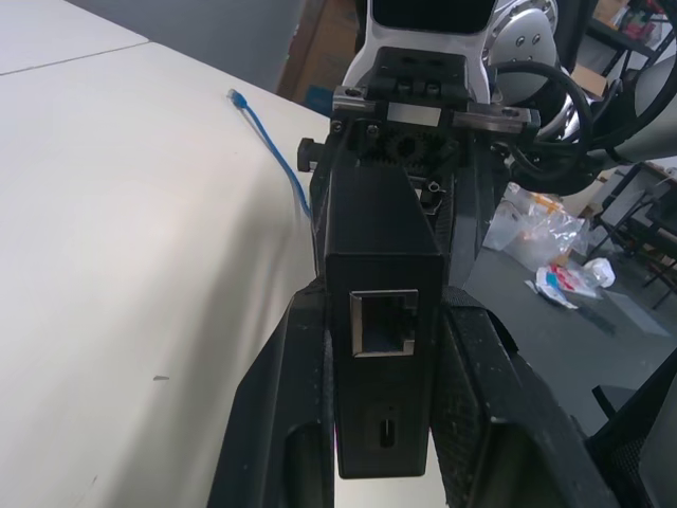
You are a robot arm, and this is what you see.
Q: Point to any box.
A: (383,265)
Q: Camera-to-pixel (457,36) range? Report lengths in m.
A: Pixel (457,36) sits about 0.148 m away.
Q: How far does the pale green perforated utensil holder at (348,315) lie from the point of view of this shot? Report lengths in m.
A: I can't spot any pale green perforated utensil holder.
